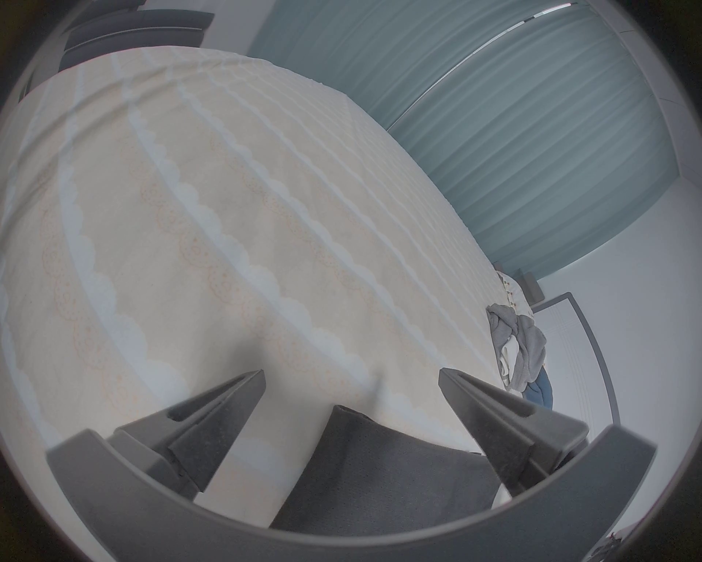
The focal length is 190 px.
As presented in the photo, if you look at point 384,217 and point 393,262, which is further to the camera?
point 384,217

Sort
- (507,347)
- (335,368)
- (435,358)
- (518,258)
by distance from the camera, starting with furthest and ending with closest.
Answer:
1. (518,258)
2. (507,347)
3. (435,358)
4. (335,368)

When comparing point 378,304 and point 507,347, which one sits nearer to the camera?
point 378,304

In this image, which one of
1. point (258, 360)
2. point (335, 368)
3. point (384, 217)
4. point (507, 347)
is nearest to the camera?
point (258, 360)

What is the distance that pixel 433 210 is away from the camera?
1.729 feet

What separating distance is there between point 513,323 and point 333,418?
539mm

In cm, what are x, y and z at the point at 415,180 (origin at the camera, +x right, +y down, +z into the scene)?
(22.9, -34.9, 58.8)

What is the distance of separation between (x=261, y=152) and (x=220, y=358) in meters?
0.194

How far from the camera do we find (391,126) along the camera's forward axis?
3.407 feet

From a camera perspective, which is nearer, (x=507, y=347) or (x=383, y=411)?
(x=383, y=411)

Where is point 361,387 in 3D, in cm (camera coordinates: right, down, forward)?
(0.8, 7.4, 12.3)

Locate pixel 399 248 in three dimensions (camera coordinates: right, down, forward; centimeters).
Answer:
(6.7, -4.4, 24.8)

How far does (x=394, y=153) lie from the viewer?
2.007 ft

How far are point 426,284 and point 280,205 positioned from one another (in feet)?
0.684

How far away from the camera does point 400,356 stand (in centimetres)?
16.0

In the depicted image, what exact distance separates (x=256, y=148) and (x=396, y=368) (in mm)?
253

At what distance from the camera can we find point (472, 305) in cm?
36.8

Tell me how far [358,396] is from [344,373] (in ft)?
0.065

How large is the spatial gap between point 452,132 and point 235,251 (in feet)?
4.722

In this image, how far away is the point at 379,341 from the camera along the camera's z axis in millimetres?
153

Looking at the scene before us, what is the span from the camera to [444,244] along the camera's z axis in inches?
16.37

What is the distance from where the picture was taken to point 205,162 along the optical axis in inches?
4.55

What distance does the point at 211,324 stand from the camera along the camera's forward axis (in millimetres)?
84
